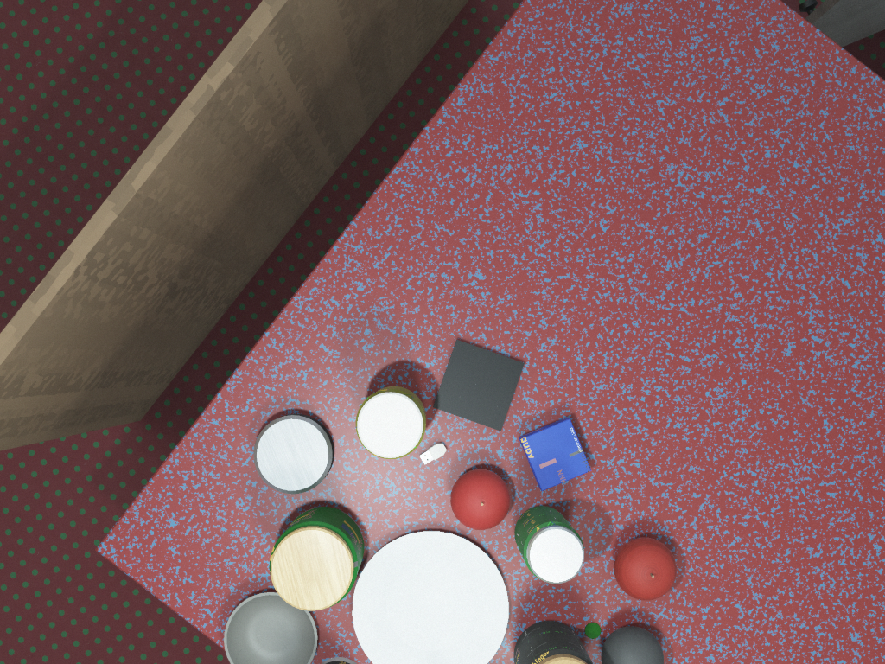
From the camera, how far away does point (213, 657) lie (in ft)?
6.303

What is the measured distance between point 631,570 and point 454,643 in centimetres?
21.3

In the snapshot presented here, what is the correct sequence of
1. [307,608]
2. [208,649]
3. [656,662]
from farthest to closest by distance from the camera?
[208,649] → [656,662] → [307,608]

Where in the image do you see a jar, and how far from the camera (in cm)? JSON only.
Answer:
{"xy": [391, 423], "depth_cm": 107.0}

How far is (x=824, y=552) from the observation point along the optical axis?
1.201 meters

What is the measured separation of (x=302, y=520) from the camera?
1105 millimetres

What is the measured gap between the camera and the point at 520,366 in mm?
1193

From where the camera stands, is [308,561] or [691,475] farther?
[691,475]

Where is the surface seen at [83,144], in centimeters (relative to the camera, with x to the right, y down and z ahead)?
(-64.5, -33.6, 194.0)

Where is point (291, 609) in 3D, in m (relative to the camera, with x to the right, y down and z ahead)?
(-0.165, 0.304, 1.183)

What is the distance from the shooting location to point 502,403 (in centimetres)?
119.2

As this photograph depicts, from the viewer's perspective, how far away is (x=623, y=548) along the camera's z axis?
1.163 m

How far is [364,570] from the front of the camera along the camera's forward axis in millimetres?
1178

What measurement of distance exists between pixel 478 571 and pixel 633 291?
354 millimetres

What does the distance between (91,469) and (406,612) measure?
944mm

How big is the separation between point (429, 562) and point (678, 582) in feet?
0.907

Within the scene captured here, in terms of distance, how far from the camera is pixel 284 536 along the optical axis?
1079 mm

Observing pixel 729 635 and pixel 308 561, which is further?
pixel 729 635
